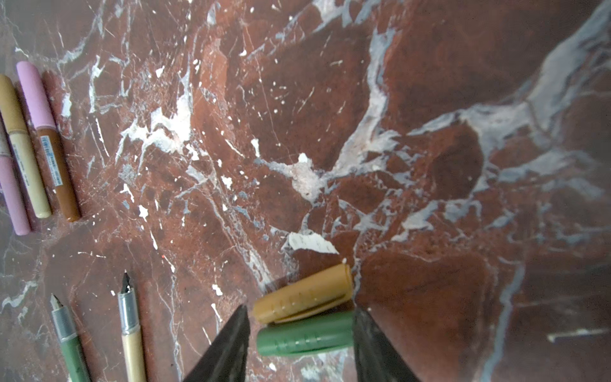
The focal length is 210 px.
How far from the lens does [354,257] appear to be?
10.7 cm

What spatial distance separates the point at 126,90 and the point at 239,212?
4.97 inches

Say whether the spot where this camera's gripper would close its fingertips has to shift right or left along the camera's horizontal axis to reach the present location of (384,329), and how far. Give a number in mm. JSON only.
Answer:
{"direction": "right", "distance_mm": 43}

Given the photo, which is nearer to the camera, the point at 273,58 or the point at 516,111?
the point at 516,111

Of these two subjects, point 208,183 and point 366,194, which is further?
point 208,183

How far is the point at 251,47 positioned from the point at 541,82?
126 mm

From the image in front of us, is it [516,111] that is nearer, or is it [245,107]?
[516,111]

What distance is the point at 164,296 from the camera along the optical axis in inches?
6.37

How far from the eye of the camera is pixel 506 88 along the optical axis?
0.266ft

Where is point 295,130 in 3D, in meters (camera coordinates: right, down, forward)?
(-0.001, -0.031, 0.113)

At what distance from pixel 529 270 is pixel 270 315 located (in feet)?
0.374

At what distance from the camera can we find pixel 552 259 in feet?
0.262

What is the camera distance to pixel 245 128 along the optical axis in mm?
124

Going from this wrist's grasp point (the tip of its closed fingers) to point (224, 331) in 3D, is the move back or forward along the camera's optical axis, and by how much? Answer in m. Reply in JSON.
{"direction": "back", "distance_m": 0.018}

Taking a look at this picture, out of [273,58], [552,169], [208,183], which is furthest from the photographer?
[208,183]

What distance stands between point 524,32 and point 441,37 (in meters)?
0.026

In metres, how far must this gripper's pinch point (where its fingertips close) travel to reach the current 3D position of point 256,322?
0.050

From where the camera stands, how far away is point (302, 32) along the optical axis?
0.108 meters

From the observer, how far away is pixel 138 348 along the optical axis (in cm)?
17.1

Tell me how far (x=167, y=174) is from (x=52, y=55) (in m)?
0.169

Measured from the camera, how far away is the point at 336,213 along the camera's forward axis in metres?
0.108

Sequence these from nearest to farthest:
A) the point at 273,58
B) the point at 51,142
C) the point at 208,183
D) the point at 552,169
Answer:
the point at 552,169
the point at 273,58
the point at 208,183
the point at 51,142

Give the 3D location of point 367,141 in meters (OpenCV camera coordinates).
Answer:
(0.033, -0.022, 0.101)

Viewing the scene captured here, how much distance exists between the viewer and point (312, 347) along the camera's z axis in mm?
107

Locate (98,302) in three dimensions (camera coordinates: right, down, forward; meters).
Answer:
(-0.182, 0.094, 0.196)

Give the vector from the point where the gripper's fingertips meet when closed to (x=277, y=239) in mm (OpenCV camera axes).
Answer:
(-11, -25, 28)
